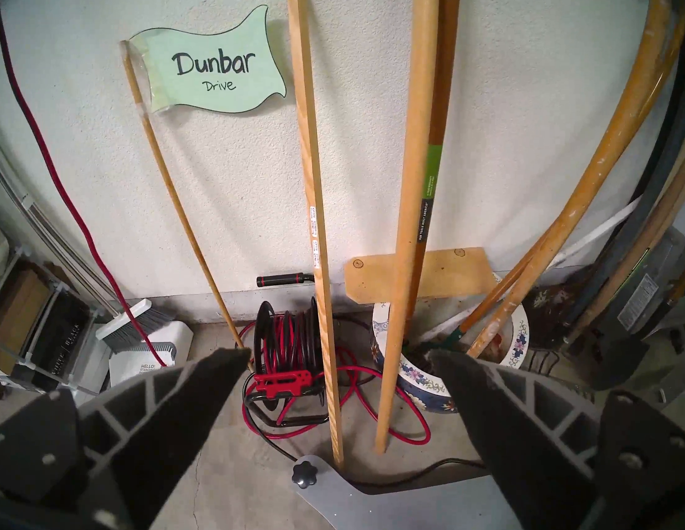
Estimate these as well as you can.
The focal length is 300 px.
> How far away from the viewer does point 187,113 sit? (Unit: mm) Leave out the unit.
494
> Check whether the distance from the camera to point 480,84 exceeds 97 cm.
Nope
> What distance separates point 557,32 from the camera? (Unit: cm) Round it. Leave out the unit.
40
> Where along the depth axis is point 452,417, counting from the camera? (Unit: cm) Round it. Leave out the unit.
82
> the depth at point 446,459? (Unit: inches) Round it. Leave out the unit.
30
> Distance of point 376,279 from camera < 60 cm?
Nope
